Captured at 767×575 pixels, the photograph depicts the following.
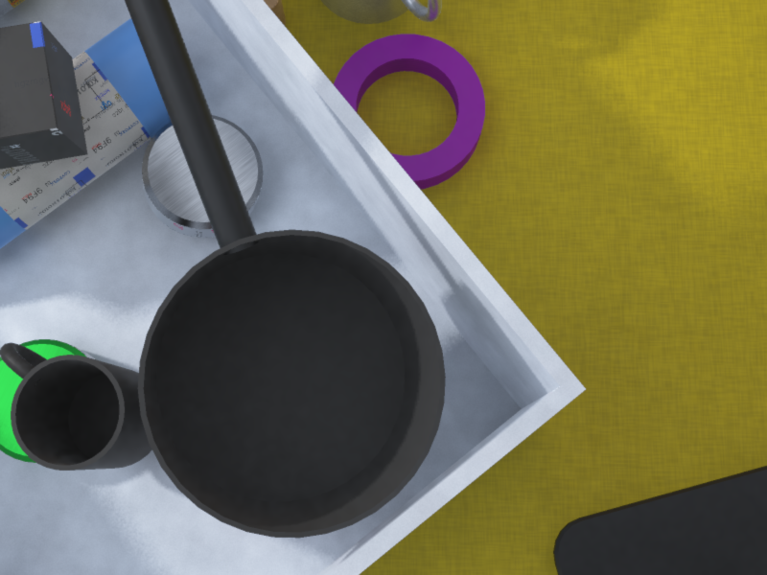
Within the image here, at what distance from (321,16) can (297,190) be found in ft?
0.47

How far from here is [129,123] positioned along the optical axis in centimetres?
71.7

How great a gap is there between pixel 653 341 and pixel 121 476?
0.39 metres

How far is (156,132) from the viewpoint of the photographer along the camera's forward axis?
2.394 feet

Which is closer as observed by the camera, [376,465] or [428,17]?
[376,465]

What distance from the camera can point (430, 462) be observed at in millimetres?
729

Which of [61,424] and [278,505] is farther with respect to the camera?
[61,424]

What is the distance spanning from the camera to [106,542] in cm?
71.9

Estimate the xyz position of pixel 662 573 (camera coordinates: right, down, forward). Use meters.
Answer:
(0.192, 0.197, 0.708)

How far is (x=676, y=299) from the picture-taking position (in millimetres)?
755

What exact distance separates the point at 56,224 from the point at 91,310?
7.1 centimetres

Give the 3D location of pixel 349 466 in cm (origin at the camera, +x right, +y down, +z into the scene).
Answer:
(-2.2, 11.5, 66.2)

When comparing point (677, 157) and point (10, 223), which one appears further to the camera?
point (677, 157)

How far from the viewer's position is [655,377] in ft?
2.44

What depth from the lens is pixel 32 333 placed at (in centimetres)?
74.8

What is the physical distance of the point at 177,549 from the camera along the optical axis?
2.357 ft

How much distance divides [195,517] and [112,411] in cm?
9.6
